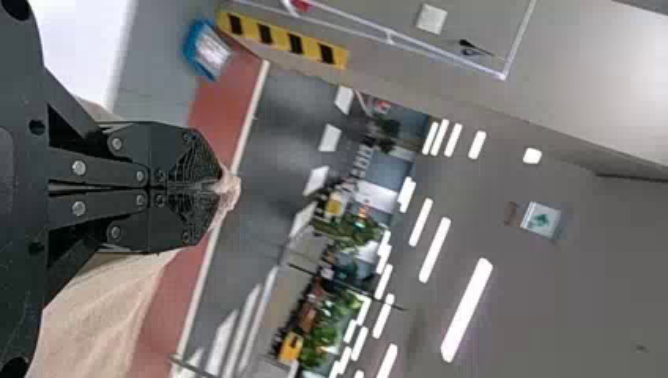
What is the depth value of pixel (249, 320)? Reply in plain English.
Approximately 5.73 m.
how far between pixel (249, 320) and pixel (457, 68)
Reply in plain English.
About 5.30 m.
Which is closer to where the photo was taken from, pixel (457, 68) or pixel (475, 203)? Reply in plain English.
The nearer one is pixel (457, 68).
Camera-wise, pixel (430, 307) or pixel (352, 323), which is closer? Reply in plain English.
Pixel (430, 307) is in front.
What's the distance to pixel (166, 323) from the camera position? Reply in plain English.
Looks like 2.77 m.
